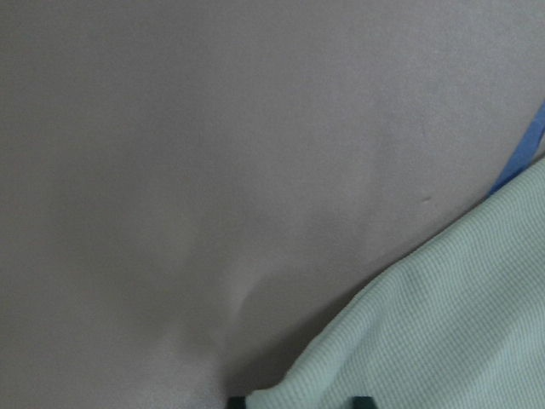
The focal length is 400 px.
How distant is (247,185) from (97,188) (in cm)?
5.7

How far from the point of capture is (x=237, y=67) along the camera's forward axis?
0.157m

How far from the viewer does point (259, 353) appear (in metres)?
0.161

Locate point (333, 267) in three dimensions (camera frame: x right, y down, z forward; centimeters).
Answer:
(2.5, 2.6, 16.6)

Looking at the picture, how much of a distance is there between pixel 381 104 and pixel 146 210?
0.106m

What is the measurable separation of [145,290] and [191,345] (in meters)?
0.028

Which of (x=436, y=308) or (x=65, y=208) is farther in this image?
(x=436, y=308)

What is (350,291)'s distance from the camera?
16.7 cm

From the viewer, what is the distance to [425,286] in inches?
6.60

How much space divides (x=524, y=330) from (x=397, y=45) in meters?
0.137

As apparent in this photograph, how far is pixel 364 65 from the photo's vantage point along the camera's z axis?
16.6cm

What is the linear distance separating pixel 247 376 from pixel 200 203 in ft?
0.238

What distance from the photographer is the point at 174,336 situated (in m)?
0.155

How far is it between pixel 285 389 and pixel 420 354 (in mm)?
63

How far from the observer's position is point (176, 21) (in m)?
0.152

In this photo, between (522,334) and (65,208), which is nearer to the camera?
(65,208)

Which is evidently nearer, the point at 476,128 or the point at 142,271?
the point at 142,271

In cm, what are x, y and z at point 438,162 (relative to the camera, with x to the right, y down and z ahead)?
(7.2, -1.9, 17.3)

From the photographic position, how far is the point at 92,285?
14.9cm

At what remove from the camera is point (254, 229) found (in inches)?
6.29

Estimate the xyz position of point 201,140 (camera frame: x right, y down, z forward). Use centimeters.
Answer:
(-2.8, -2.6, 15.5)
